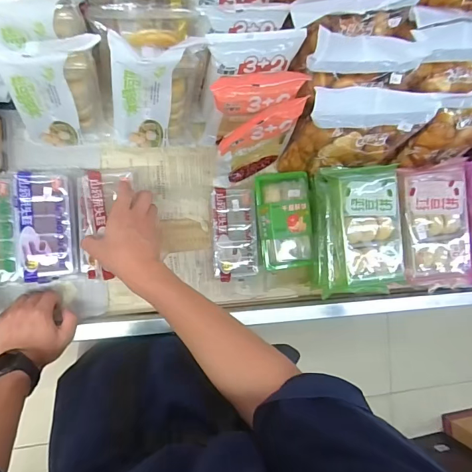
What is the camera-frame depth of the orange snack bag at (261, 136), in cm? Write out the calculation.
Edge pixels: (217, 162), (306, 102)
True size across the view ≈ 16.9 cm
Apparent size = sqrt((306 - 217)^2 + (162 - 102)^2) = 107 px
Focal length ≈ 370 px
Distance = focal length * true size / apparent size = 370 * 16.9 / 107 = 58.4 cm
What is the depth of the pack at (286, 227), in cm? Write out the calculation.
Edge pixels: (279, 172), (286, 269)
True size across the view ≈ 16.4 cm
Apparent size = sqrt((286 - 279)^2 + (269 - 172)^2) = 97 px
Distance = focal length * true size / apparent size = 370 * 16.4 / 97 = 62.6 cm
